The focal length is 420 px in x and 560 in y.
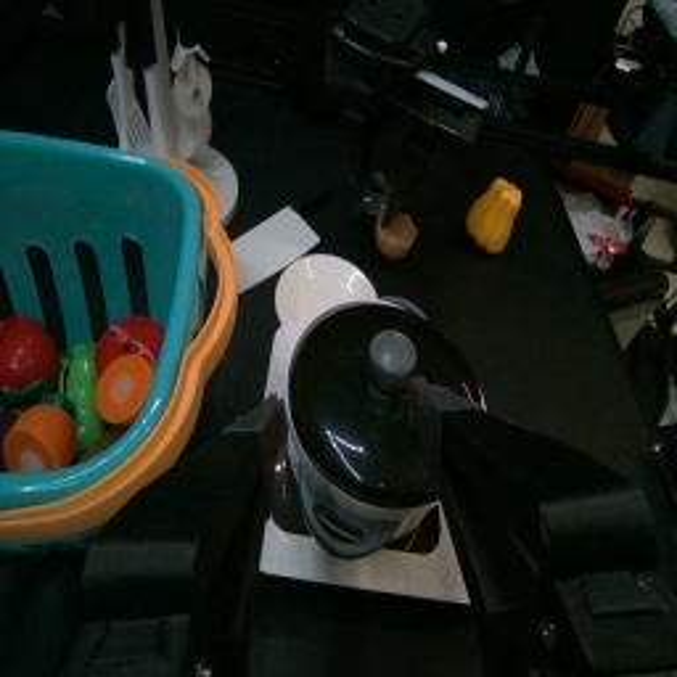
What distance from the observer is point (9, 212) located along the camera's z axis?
269 mm

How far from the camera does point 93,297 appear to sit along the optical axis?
11.87 inches

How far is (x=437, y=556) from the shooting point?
275 millimetres

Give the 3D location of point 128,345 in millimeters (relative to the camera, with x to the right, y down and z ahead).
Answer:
(-143, 2, 279)

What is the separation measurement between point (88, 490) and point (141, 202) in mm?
171

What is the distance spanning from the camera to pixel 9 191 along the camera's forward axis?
26.3 cm

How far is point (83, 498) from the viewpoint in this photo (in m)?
0.148

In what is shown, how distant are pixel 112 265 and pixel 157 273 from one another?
0.033 meters

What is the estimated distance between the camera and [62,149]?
25.9cm

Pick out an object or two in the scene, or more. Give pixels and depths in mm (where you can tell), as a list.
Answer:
- teal fruit basket (93, 292): 300 mm
- pot (368, 424)

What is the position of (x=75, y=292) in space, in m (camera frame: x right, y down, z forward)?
(-0.190, -0.027, 0.296)

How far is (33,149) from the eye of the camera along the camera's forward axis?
0.838 feet

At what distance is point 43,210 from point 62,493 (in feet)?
0.622

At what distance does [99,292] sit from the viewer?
0.985 feet
